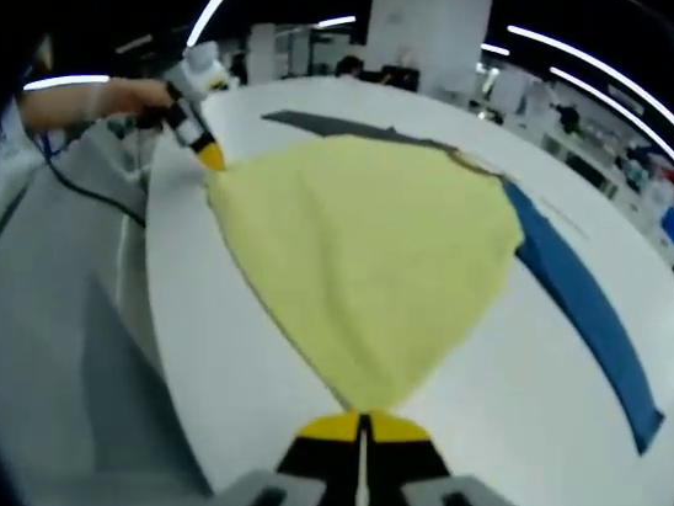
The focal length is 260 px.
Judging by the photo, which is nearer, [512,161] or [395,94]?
[512,161]

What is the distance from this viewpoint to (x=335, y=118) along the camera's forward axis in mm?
562

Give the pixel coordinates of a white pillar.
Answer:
(428, 28)

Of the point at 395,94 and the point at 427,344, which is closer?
the point at 427,344

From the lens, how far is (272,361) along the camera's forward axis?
0.151 m

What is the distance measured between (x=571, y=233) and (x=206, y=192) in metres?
0.550

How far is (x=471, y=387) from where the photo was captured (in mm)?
136

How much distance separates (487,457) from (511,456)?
1.9 centimetres

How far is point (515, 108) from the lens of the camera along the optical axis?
1.693 meters

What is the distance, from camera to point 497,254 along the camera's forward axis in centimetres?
23.2

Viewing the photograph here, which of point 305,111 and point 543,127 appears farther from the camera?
point 543,127

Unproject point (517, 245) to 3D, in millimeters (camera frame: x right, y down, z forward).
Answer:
(200, -15, 240)

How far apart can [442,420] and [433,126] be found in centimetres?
67.5

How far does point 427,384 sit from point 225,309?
151 millimetres

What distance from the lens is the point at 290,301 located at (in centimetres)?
18.4

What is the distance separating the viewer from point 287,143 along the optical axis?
1.398 ft

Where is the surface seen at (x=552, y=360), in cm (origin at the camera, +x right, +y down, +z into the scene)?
(17.9, 8.2, 14.5)

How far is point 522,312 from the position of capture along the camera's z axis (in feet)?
0.594
